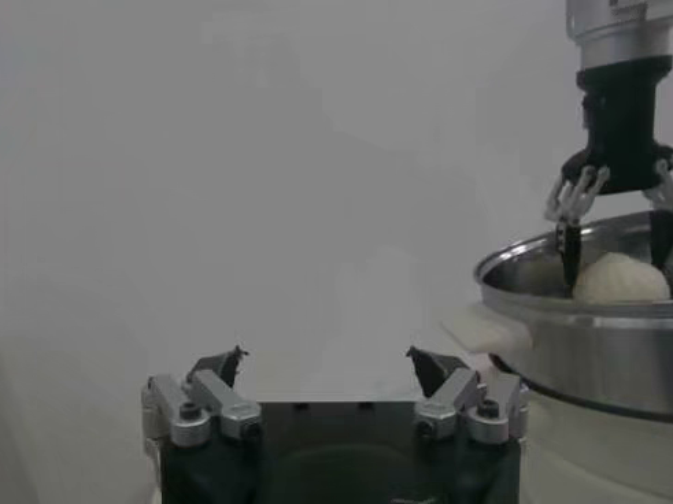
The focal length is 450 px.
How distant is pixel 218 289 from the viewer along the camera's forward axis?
644 millimetres

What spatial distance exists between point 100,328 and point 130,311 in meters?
0.05

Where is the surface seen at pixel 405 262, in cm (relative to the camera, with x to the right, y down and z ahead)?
(9.9, 1.5, 67.1)

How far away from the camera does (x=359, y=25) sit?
614 millimetres

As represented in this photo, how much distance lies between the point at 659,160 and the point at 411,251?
12.83 inches

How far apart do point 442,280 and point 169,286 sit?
15.72 inches

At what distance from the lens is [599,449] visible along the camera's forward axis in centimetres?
32.8

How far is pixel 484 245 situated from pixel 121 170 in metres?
0.53

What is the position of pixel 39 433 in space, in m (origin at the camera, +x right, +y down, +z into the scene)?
(-0.446, 0.272, 0.637)

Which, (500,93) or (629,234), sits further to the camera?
(500,93)

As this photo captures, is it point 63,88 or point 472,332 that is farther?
point 63,88

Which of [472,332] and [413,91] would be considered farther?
[413,91]

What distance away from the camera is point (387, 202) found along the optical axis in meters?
0.66

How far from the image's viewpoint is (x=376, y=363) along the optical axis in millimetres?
691

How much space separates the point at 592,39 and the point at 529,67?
0.902ft

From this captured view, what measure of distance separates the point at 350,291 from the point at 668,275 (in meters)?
0.37

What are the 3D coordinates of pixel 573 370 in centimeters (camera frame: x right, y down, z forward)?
(16.1, 8.1, 31.8)

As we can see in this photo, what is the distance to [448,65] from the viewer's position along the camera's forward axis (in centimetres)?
63.4

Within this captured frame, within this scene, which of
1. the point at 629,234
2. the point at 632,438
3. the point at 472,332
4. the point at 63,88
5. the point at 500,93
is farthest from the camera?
the point at 500,93

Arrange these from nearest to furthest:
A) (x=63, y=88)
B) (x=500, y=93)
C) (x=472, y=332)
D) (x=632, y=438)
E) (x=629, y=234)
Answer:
(x=632, y=438) < (x=472, y=332) < (x=629, y=234) < (x=63, y=88) < (x=500, y=93)

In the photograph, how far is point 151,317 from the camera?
63.6 cm

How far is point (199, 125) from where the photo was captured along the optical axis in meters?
0.61

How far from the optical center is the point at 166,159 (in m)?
0.61
